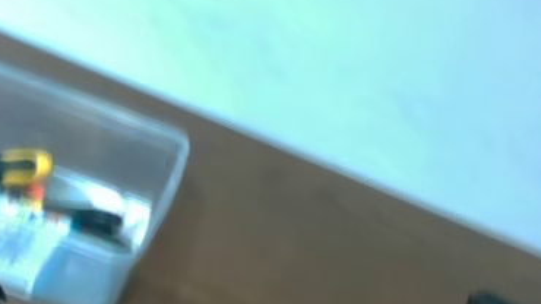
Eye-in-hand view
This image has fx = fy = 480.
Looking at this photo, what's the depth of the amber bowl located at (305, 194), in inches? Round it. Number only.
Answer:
not found
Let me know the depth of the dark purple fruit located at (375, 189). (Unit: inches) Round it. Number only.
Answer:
not in view
